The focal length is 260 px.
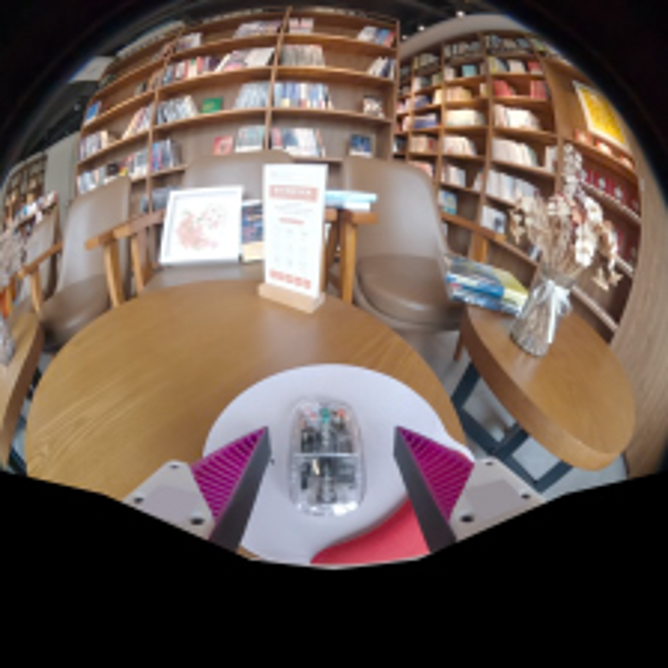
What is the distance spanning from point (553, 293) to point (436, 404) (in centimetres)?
27.4

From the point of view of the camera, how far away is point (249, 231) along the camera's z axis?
2.699ft

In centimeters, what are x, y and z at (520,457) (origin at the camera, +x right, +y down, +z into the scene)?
(71.2, 47.7, 71.1)

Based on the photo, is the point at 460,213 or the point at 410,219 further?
the point at 460,213

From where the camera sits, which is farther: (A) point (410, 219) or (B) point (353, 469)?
(A) point (410, 219)

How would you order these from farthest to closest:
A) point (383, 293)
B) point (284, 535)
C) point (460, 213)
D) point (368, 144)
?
point (460, 213)
point (368, 144)
point (383, 293)
point (284, 535)

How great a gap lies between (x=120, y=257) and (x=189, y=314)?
27.05 inches

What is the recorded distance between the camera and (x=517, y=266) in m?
1.860

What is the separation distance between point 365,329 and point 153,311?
0.358 meters

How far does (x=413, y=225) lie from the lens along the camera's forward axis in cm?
102.5

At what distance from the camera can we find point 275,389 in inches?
10.61

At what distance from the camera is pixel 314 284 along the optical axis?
1.281ft

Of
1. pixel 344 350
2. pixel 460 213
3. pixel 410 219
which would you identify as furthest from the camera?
pixel 460 213

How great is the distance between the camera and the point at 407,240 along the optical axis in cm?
103.6

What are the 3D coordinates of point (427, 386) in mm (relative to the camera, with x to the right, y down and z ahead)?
(113, 64, 297)

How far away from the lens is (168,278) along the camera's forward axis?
689mm

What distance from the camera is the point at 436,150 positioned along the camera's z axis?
99.16 inches

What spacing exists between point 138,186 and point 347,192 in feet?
6.323

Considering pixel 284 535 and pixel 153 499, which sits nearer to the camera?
pixel 153 499

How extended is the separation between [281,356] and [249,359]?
0.041m

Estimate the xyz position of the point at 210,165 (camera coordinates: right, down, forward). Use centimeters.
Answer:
(-49.1, -66.3, 78.4)

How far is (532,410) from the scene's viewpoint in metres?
0.276

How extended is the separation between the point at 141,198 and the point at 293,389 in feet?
6.895
